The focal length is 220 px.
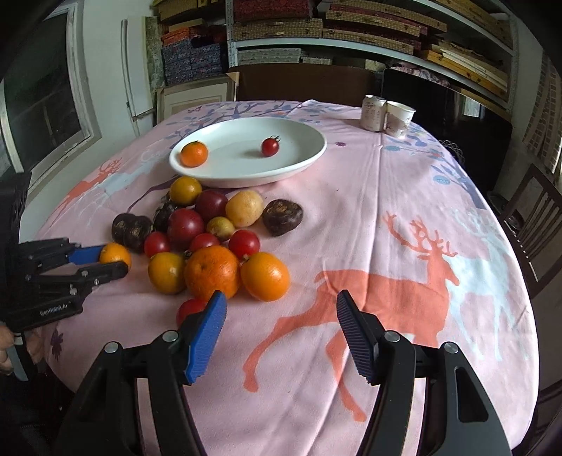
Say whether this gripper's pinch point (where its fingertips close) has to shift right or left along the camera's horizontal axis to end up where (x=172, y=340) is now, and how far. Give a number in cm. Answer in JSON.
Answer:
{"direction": "left", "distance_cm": 4.4}

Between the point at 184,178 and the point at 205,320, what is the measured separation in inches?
7.45

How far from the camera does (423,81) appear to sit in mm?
743

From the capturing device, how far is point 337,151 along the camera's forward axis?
0.36 meters

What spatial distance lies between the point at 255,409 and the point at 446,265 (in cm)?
22.8

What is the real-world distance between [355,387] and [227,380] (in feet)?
0.29

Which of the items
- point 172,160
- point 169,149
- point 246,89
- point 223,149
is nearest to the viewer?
point 172,160

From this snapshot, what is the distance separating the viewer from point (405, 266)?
19.2cm

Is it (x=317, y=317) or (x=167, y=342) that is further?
(x=317, y=317)

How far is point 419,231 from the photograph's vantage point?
22.4 cm

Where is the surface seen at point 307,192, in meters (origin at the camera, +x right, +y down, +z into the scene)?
(0.032, -0.060, 0.275)

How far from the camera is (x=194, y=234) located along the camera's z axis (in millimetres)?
194

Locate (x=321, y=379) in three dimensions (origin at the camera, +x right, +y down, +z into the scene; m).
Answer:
(0.026, 0.096, 0.123)

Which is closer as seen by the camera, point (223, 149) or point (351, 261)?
point (351, 261)

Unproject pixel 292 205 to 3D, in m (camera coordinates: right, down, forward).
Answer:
(0.010, -0.035, 0.227)

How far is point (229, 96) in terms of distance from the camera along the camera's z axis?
110.8cm

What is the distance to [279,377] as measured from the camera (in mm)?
125

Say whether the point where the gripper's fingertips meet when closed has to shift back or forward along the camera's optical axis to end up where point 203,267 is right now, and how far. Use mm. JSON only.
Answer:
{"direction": "forward", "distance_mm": 22}

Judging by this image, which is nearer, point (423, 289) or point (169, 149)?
point (423, 289)

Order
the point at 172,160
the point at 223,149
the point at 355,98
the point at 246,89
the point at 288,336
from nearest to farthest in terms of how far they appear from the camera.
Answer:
the point at 288,336, the point at 172,160, the point at 223,149, the point at 355,98, the point at 246,89

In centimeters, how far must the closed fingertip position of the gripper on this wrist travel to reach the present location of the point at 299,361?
5.1

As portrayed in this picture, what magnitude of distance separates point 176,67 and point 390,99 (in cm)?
149.4

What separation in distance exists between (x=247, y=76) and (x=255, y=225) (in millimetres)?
1305

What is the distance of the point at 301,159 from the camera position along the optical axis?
32.0 centimetres

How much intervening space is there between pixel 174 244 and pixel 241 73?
1.35 m

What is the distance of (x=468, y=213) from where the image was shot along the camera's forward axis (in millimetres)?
242

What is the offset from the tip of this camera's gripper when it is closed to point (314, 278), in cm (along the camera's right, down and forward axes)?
(2.7, -0.2, 5.7)
